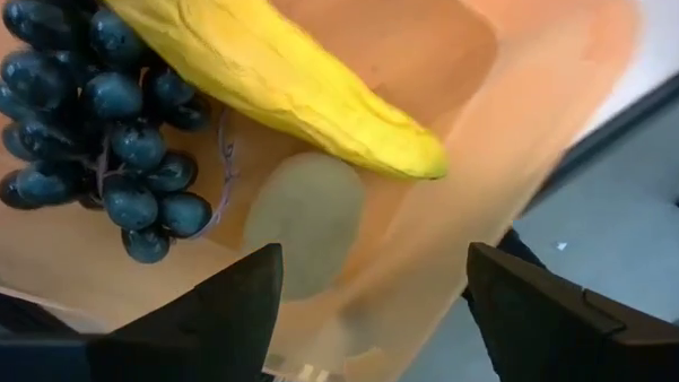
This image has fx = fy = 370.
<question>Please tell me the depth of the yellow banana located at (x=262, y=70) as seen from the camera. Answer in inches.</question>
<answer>5.1</answer>
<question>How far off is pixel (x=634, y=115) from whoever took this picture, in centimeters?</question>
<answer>20.7</answer>
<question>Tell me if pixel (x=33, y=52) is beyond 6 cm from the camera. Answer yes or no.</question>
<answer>Yes.</answer>
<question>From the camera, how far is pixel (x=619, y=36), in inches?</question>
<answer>7.5</answer>
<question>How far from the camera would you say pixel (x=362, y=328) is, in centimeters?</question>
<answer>19.9</answer>
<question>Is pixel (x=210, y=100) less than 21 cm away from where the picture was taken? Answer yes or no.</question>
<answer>Yes.</answer>
